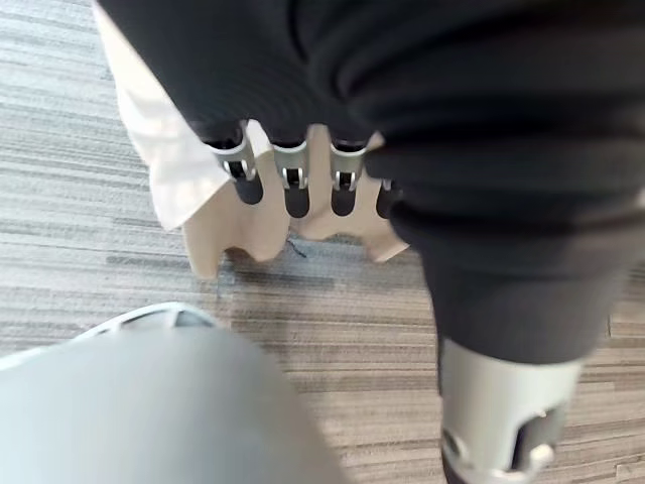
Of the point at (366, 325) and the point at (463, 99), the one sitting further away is the point at (366, 325).
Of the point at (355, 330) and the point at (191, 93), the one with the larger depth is the point at (355, 330).
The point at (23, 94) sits 19.6in from the camera.
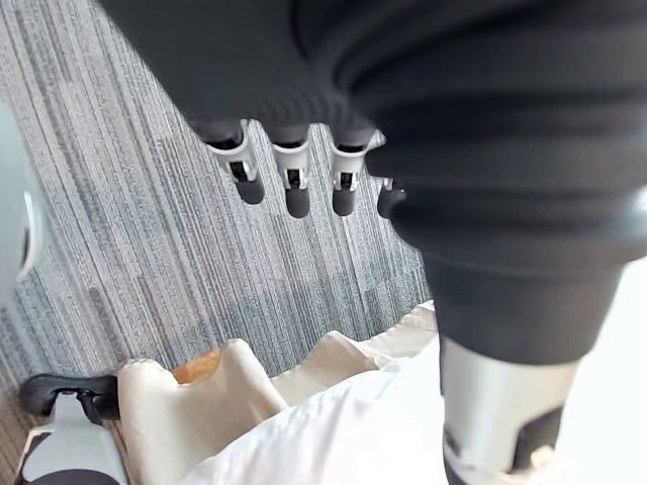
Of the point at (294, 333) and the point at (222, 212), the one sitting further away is the point at (294, 333).
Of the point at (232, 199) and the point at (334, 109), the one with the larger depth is the point at (232, 199).
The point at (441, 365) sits 2.8in from the camera.
